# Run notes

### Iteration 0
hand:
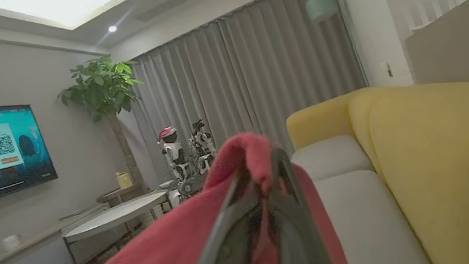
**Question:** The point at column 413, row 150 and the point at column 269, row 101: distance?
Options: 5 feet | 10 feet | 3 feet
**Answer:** 10 feet

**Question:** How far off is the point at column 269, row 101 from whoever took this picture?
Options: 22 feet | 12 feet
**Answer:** 12 feet

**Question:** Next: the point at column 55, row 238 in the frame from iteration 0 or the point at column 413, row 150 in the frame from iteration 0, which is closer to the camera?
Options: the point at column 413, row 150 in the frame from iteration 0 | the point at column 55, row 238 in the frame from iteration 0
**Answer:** the point at column 413, row 150 in the frame from iteration 0


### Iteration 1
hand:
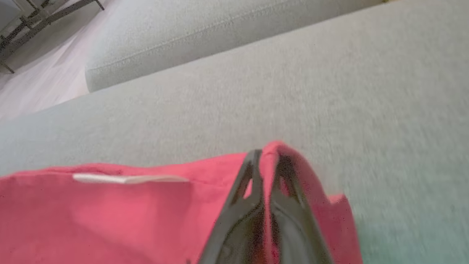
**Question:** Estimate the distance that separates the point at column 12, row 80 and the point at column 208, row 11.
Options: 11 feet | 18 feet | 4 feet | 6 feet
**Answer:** 6 feet


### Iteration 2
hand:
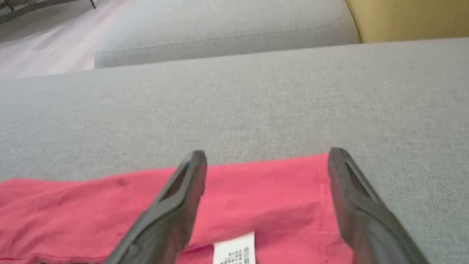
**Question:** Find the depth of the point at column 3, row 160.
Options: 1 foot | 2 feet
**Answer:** 1 foot


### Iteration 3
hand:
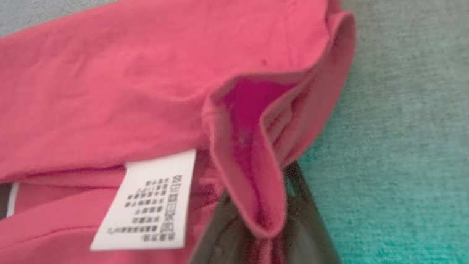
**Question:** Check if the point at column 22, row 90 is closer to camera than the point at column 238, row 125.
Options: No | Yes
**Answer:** No


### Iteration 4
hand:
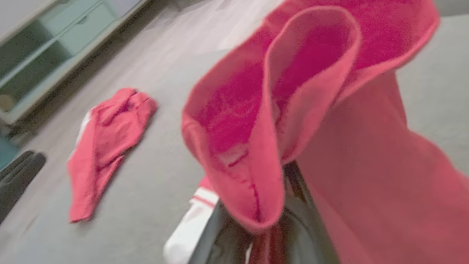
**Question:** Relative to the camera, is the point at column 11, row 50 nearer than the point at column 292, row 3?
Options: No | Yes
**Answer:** No

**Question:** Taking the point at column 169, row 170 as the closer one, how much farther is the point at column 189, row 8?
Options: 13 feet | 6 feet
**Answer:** 6 feet

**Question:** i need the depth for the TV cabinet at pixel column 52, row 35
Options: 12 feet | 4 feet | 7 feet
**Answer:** 7 feet


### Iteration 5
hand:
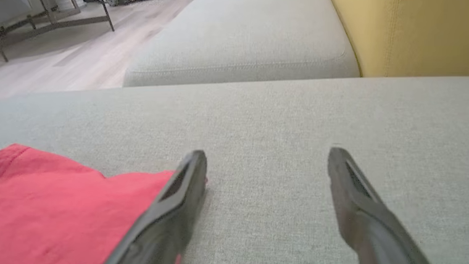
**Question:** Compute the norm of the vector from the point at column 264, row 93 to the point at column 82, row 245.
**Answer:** 1 foot

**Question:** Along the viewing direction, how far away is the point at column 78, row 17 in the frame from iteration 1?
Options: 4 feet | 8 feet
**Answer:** 8 feet

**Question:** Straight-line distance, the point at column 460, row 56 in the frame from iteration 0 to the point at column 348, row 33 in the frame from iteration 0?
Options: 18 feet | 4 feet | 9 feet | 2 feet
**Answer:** 9 feet

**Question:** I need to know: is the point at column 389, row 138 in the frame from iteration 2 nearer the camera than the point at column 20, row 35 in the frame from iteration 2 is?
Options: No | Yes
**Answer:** Yes

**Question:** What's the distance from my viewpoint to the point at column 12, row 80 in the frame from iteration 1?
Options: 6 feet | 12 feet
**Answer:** 6 feet

